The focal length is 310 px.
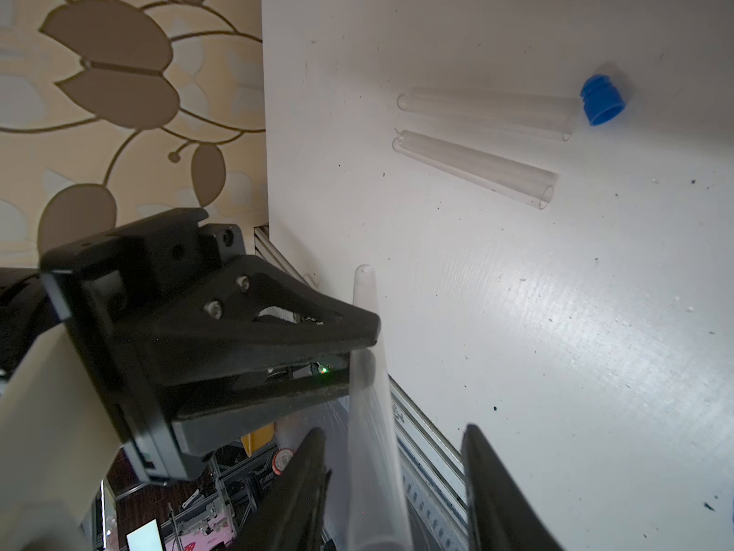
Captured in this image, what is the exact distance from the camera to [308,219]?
458 millimetres

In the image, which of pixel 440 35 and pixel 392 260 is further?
pixel 392 260

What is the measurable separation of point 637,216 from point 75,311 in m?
0.253

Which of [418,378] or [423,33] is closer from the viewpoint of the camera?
[423,33]

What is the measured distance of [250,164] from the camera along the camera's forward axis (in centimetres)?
61.0

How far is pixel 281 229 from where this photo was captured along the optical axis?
546 millimetres

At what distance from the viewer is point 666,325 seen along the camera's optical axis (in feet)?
0.507

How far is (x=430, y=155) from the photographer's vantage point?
25.5cm

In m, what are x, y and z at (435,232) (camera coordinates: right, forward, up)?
(0.061, 0.268, 0.035)

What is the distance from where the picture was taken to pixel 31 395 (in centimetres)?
10.0

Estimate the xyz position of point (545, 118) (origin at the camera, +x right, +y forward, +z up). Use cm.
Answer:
(10.9, 18.0, 8.9)

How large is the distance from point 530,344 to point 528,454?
8.8 cm

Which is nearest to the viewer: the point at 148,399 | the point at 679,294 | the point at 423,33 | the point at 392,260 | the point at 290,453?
the point at 148,399

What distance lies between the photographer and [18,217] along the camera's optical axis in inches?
18.69

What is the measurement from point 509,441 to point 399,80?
0.300 meters

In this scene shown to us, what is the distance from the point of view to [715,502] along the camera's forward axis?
15.4cm
